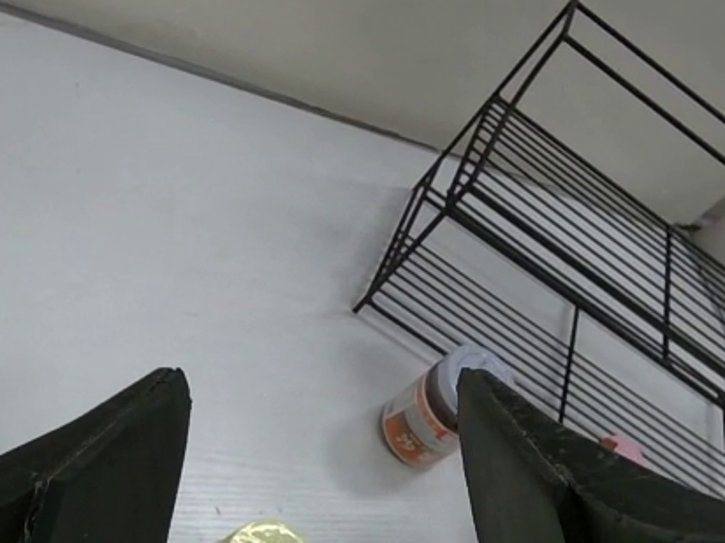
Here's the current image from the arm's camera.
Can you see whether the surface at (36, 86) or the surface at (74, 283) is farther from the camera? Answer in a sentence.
Comparing the surface at (74, 283) and the surface at (36, 86), the more distant object is the surface at (36, 86).

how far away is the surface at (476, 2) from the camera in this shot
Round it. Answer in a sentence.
As far as I can tell, the surface at (476, 2) is 68cm from the camera.

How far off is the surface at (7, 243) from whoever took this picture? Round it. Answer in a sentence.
The distance from the camera to the surface at (7, 243) is 47cm.

